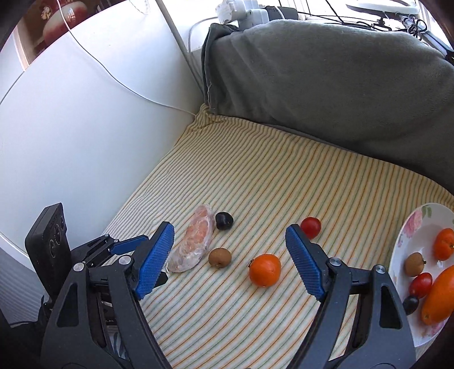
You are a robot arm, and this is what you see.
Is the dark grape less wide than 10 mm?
no
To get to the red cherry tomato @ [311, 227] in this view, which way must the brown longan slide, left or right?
right
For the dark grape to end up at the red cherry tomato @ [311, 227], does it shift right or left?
right
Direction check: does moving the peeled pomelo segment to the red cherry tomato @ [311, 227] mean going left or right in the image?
right
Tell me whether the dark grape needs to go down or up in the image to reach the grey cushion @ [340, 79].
up
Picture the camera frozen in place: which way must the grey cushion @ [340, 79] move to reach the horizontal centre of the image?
left
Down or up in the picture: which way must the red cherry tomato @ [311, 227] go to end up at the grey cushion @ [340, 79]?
up
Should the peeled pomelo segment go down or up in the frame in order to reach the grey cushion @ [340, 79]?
up
